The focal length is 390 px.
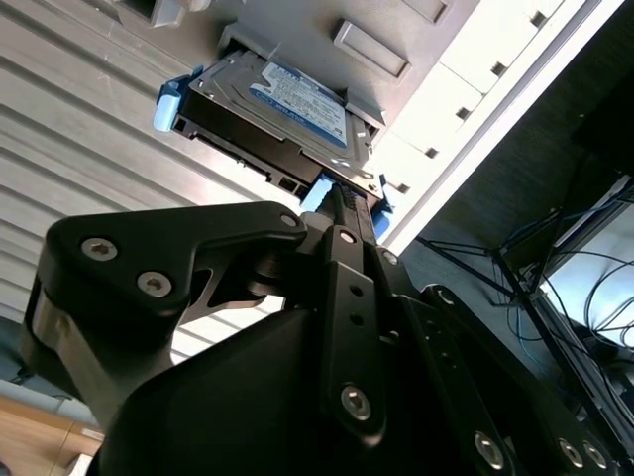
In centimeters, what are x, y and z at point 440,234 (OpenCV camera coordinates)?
(41.4, -0.3, 130.3)

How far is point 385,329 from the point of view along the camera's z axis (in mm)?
97

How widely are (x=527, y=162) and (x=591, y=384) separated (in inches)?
24.45

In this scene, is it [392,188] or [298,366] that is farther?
[392,188]

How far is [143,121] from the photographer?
12.83 inches

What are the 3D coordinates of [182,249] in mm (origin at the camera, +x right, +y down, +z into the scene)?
(-28, 3, 84)

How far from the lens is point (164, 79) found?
1.011 ft

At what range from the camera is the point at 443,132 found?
1.062 ft

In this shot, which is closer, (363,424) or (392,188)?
(363,424)

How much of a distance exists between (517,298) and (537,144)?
45.8 centimetres

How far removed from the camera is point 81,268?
0.225 ft

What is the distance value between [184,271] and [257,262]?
3.1 cm

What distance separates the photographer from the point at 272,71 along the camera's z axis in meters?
0.244

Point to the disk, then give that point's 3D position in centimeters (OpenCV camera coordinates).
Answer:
[288,104], at (-1.5, -7.0, 21.1)

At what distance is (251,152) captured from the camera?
0.177 metres

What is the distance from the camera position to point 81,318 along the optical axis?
0.234 feet

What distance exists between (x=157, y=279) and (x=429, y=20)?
27.6 centimetres
